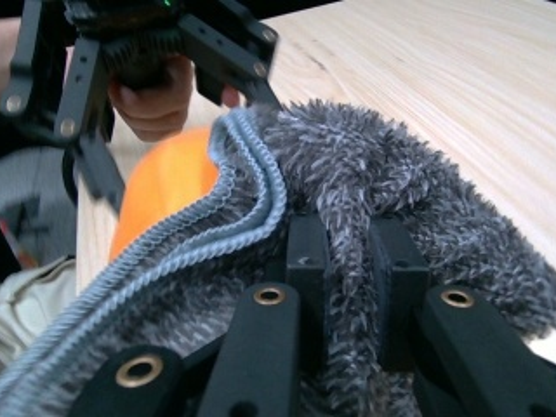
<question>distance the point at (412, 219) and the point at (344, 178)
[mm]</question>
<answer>The distance is about 21 millimetres.</answer>
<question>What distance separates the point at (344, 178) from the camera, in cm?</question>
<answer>About 9.5 centimetres.</answer>
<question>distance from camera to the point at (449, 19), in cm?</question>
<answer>Its depth is about 47.2 centimetres.</answer>
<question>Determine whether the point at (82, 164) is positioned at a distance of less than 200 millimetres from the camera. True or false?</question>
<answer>true</answer>
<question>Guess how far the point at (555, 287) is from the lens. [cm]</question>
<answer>Depth: 8.8 centimetres.</answer>
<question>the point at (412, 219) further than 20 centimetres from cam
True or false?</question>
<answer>false</answer>
